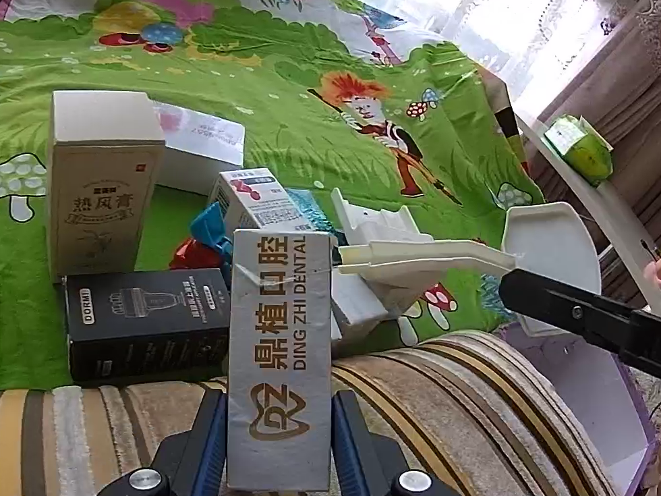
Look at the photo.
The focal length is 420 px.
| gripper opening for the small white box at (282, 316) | 29 mm. |
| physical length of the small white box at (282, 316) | 76 mm. |
